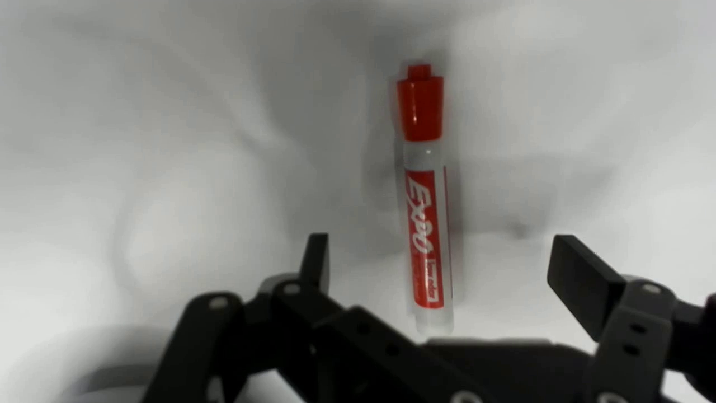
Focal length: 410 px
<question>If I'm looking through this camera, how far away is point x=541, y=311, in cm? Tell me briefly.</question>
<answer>Point x=541, y=311 lies at roughly 20.8 cm from the camera.</answer>
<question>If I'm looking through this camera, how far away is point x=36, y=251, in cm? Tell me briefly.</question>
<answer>Point x=36, y=251 lies at roughly 20.1 cm from the camera.</answer>
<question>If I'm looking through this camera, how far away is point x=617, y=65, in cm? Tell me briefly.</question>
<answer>Point x=617, y=65 lies at roughly 16.4 cm from the camera.</answer>
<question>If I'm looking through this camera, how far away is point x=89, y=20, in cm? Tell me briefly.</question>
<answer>Point x=89, y=20 lies at roughly 16.1 cm from the camera.</answer>
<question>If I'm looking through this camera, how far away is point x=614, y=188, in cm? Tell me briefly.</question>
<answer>Point x=614, y=188 lies at roughly 18.3 cm from the camera.</answer>
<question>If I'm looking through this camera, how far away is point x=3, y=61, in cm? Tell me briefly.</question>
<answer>Point x=3, y=61 lies at roughly 16.7 cm from the camera.</answer>
